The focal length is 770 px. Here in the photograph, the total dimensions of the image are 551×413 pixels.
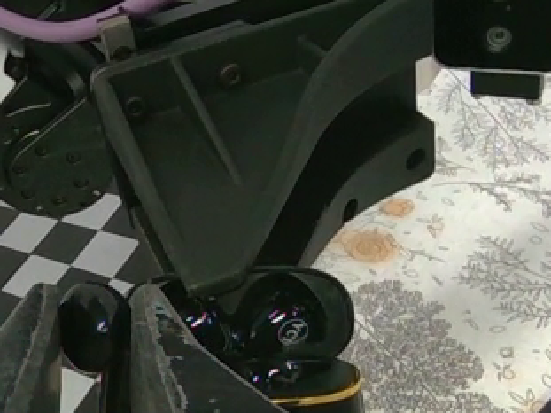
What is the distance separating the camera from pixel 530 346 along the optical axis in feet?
1.449

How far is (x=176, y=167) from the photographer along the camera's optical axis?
0.657 feet

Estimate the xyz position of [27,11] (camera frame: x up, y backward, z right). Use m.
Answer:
(0.075, -0.281, -0.094)

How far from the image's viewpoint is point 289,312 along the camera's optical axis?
172 millimetres

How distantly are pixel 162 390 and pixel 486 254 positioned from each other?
1.396ft

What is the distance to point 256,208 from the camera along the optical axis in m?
0.186

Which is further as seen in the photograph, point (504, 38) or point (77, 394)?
point (77, 394)

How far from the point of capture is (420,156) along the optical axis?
0.865ft

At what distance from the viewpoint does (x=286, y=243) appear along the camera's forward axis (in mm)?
212

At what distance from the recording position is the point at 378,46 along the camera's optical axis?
0.231 metres

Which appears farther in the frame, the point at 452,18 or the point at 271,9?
the point at 452,18

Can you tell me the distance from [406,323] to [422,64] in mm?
222

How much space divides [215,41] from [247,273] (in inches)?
3.18

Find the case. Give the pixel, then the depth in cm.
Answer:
(294,337), 17.2 cm

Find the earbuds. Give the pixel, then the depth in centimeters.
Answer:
(89, 328), 13.0 centimeters

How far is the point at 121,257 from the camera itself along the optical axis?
0.503 m

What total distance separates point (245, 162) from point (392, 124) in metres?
0.075

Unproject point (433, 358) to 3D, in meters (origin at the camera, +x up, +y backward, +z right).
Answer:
(-0.082, -0.443, 0.081)

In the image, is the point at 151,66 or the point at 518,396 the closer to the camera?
the point at 151,66
